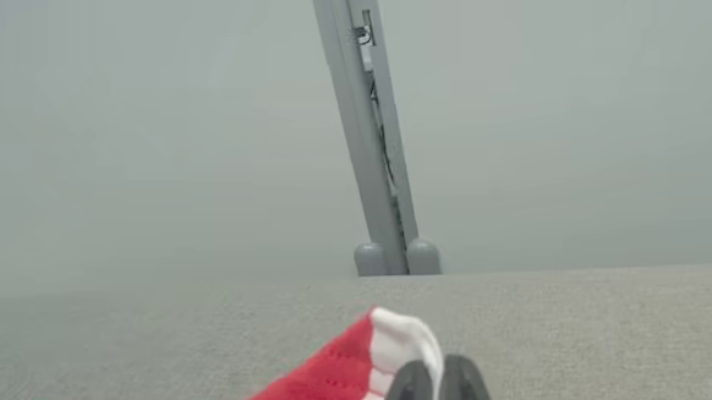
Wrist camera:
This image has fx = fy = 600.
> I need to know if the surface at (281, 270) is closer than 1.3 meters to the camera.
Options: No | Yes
Yes
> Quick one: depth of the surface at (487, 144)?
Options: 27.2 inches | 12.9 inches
27.2 inches
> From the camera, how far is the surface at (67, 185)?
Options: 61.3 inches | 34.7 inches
34.7 inches
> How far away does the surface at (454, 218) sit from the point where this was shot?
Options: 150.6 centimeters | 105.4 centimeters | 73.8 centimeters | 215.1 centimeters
73.8 centimeters
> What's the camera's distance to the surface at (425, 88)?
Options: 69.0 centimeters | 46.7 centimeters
69.0 centimeters
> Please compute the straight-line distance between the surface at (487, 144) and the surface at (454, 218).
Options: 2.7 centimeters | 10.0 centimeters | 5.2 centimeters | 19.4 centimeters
10.0 centimeters
